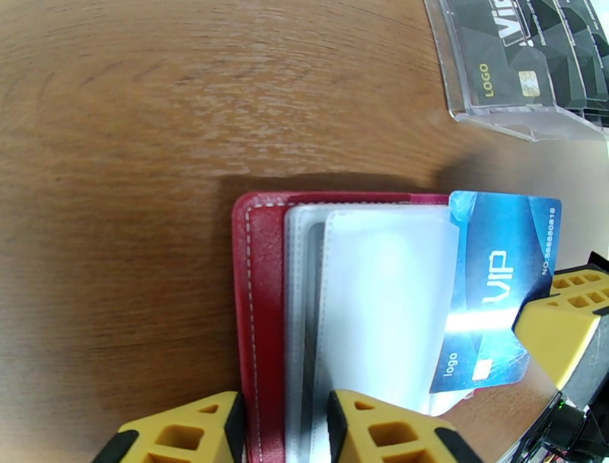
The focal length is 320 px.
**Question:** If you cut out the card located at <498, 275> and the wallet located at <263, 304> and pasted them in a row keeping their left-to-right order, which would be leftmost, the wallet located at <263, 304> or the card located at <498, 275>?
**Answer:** the wallet

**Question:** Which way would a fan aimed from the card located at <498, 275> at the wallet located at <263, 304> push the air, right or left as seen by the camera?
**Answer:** left

